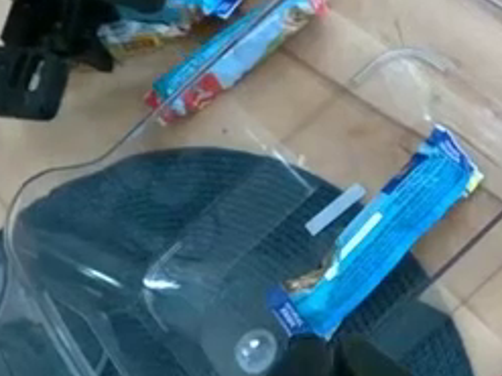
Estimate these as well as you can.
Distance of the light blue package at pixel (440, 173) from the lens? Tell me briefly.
Depth: 0.335 metres.
